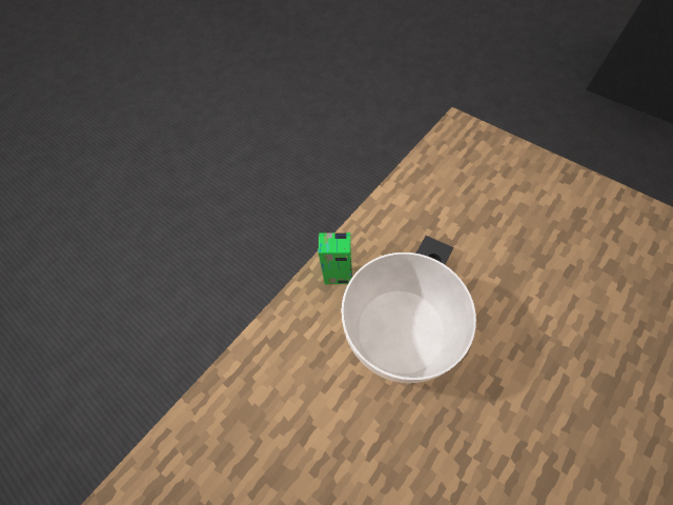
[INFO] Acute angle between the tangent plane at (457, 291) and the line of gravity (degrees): 4°
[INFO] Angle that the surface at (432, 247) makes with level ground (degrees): 0°
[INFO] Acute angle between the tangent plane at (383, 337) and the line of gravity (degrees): 90°
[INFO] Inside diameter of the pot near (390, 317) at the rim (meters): 0.16 m
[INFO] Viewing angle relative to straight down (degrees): 29°
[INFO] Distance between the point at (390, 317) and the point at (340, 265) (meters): 0.11 m
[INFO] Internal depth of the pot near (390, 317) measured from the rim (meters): 0.08 m
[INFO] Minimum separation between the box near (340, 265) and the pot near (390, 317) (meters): 0.02 m
